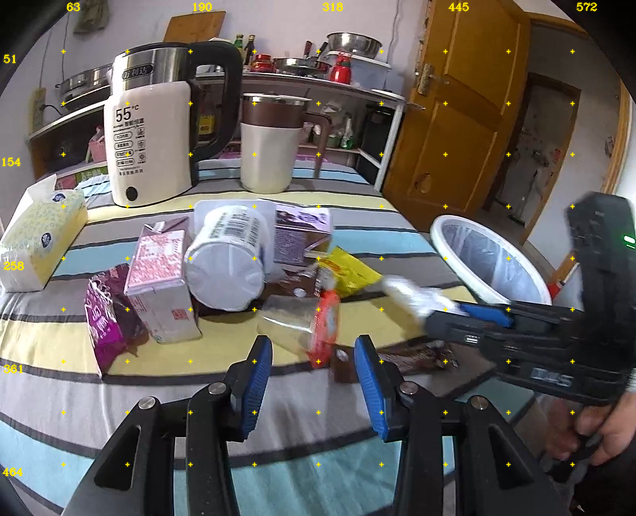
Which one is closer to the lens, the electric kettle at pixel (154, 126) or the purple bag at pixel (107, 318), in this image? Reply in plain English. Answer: Looking at the electric kettle at pixel (154, 126) and the purple bag at pixel (107, 318), what sits nearer the lens is the purple bag.
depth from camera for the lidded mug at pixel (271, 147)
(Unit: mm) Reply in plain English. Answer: The lidded mug at pixel (271, 147) has a depth from the camera of 270 mm.
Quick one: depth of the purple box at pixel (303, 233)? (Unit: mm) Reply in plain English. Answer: The purple box at pixel (303, 233) has a depth from the camera of 194 mm.
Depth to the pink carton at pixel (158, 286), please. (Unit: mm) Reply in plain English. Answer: Along the camera's viewing axis, the pink carton at pixel (158, 286) is 108 mm out.
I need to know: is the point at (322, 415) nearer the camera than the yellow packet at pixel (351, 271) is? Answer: yep
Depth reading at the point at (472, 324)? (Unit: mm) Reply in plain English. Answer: The point at (472, 324) has a depth from the camera of 123 mm.
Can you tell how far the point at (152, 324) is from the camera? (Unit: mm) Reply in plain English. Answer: Looking through the camera, the point at (152, 324) is about 120 mm away.
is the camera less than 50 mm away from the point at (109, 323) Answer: nope
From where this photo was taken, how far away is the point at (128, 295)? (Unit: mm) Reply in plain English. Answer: Seen from the camera, the point at (128, 295) lies at a depth of 100 mm.
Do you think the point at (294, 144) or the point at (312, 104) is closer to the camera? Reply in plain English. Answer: Of the point at (294, 144) and the point at (312, 104), the camera is closer to the point at (294, 144).
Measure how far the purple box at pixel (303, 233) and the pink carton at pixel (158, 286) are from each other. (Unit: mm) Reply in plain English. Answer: The vector from the purple box at pixel (303, 233) to the pink carton at pixel (158, 286) has a length of 119 mm.
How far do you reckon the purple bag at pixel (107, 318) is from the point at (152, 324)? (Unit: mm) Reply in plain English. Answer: The segment joining the purple bag at pixel (107, 318) and the point at (152, 324) has a length of 31 mm.
